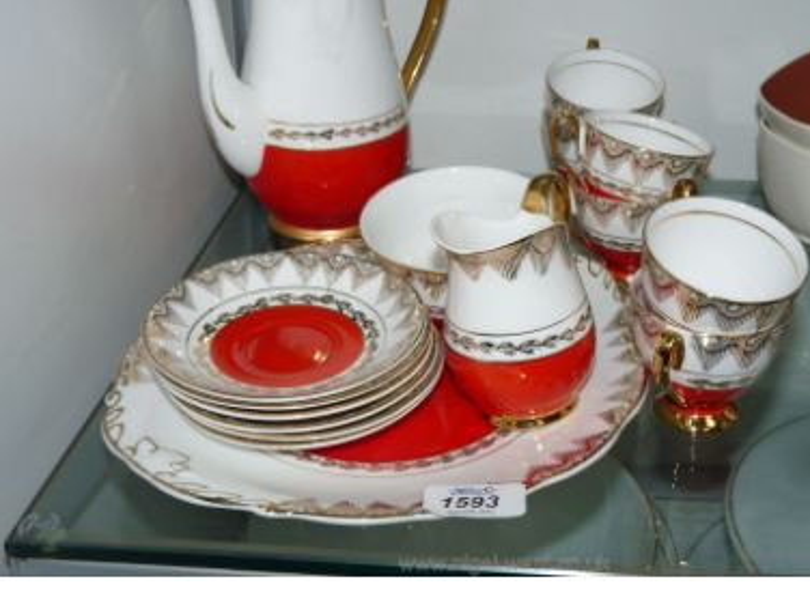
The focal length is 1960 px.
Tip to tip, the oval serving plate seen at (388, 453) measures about 9.0 inches.
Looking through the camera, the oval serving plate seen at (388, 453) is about 35.0 inches away.
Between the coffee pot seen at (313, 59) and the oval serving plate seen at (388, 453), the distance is 8.5 inches.
